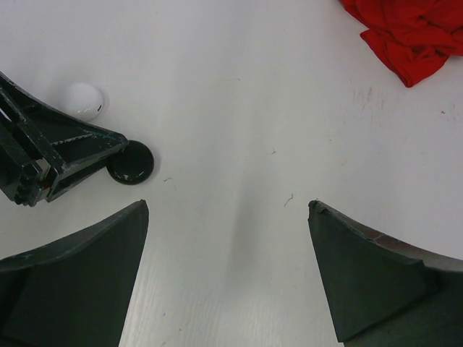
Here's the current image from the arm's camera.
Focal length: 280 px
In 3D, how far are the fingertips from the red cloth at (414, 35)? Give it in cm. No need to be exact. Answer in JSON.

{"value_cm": 36}

